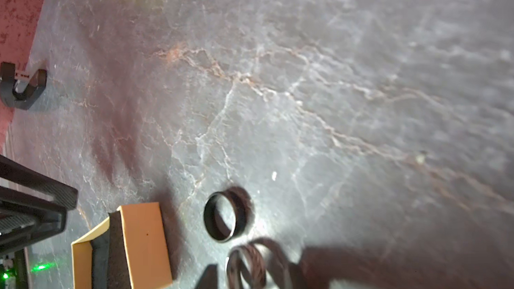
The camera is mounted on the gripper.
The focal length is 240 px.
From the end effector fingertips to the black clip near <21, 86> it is 43.3 centimeters.
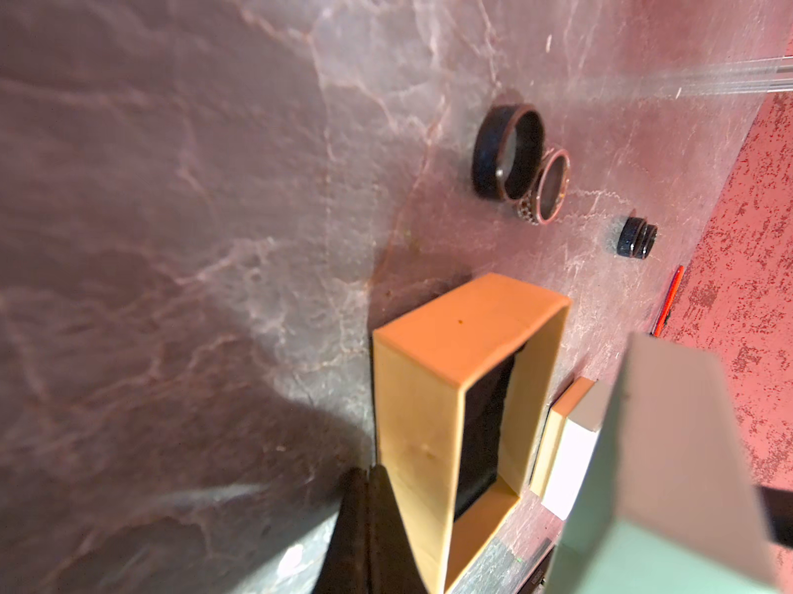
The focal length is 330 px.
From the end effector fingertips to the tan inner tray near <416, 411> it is 3.4 centimeters.
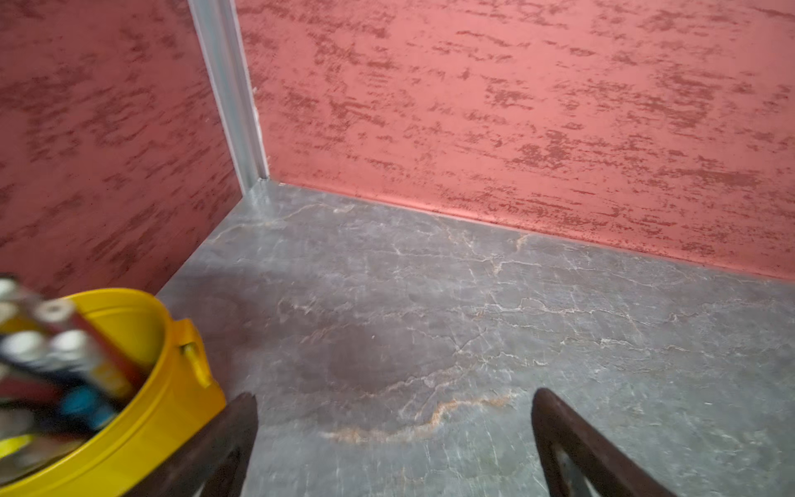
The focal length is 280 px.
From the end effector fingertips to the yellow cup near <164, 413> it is 13.8 centimeters.
